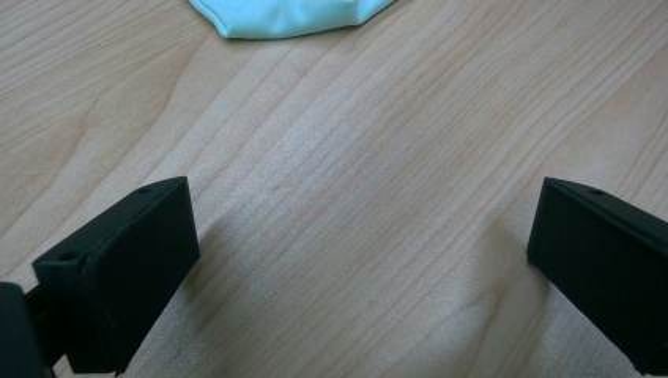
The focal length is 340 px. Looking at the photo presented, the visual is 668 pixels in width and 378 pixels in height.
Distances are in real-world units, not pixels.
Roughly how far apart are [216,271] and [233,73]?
69 millimetres

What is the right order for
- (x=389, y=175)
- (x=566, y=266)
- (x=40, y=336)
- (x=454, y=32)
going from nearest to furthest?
(x=40, y=336) < (x=566, y=266) < (x=389, y=175) < (x=454, y=32)

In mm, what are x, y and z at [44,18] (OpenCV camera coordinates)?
(-111, -66, 131)

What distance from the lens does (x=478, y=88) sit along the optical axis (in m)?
0.117

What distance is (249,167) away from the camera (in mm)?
105

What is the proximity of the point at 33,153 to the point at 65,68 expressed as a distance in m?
0.035

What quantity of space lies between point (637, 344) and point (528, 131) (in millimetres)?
68

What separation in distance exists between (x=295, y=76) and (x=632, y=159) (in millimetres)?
112

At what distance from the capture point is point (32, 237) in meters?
0.096

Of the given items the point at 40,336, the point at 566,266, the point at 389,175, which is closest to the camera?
the point at 40,336

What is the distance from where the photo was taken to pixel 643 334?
61 millimetres

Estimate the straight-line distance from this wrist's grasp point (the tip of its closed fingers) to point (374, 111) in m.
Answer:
0.033

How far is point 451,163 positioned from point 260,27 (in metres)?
0.083

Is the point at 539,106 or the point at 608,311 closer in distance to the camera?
the point at 608,311

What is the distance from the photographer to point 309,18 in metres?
0.126

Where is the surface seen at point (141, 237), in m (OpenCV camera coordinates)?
(-0.036, 0.009, 0.064)

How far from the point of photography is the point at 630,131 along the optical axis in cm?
11.0

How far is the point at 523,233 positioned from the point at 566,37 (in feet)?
0.274

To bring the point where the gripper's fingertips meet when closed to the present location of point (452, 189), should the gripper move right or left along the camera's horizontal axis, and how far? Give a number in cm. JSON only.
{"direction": "right", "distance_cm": 2.5}

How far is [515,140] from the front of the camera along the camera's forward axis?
4.29 inches

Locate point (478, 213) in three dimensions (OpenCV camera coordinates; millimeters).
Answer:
(42, 7, 99)

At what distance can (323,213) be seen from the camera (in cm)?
9.9

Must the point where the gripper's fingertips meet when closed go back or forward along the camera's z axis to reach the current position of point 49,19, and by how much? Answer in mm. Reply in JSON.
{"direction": "forward", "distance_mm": 18}

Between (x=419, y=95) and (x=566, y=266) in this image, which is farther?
(x=419, y=95)

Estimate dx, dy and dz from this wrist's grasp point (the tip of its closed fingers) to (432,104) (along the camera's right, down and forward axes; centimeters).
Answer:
(2.3, -3.5, 0.2)

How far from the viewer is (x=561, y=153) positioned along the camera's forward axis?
0.352 feet
